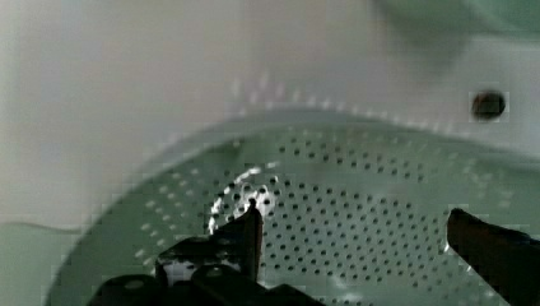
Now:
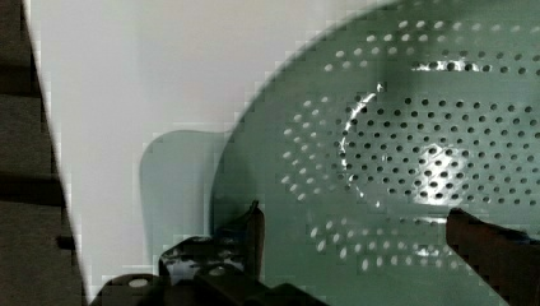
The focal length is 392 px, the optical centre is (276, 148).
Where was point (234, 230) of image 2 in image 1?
on the gripper
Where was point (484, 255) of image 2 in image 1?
on the gripper
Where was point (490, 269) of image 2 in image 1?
on the gripper
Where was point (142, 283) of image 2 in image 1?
on the gripper
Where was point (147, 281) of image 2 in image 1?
on the gripper
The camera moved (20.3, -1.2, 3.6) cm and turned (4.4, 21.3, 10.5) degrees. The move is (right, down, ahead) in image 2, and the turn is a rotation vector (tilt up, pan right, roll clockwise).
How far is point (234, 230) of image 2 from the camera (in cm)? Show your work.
Match in image 1: it moves with the camera, so can't triangulate
Depth ≈ 13.7 cm
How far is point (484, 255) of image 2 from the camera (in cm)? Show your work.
Match in image 1: it moves with the camera, so can't triangulate
Depth ≈ 14.2 cm
